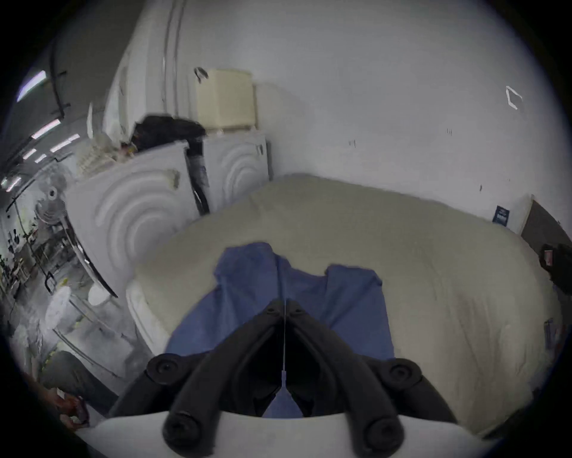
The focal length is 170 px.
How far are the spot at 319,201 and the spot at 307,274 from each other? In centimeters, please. 43.6 centimeters
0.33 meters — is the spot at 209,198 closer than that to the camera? no
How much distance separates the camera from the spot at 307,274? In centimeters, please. 38.5 centimeters
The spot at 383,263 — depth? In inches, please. 15.6 inches
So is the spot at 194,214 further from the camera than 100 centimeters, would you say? no
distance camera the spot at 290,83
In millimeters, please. 897 millimeters
